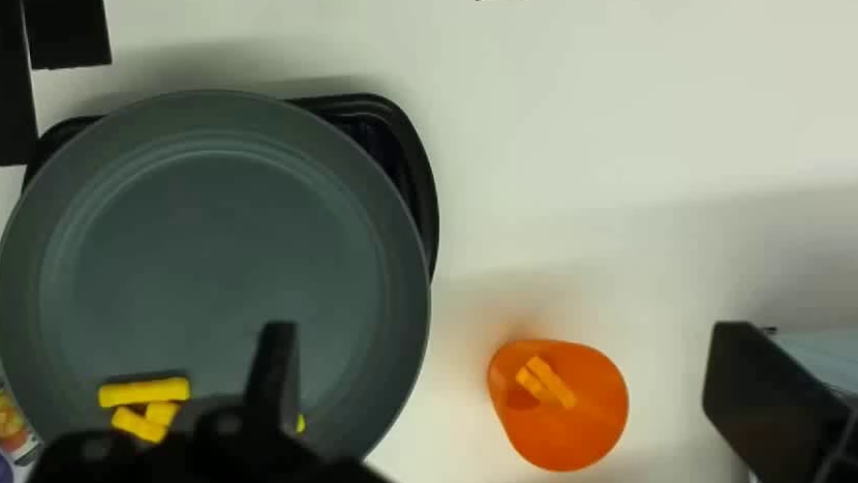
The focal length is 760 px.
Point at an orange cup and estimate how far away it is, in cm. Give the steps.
Location: (554, 380)
Endpoints: (493, 405), (627, 405)
Apparent span = 627 - 493 = 134 px
Physical span: about 7.7 cm
Distance from the camera = focal length * physical span / apparent span = 760 * 7.7 / 134 = 43.7 cm
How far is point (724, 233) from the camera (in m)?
0.53
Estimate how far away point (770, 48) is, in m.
0.52
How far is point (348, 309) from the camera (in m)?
0.48
